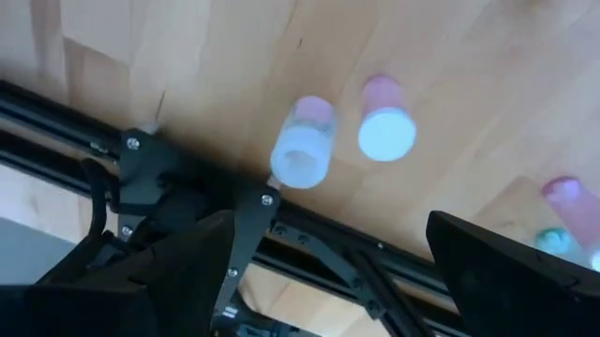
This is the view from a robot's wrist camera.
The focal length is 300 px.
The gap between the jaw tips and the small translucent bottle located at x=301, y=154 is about 5.8 cm.
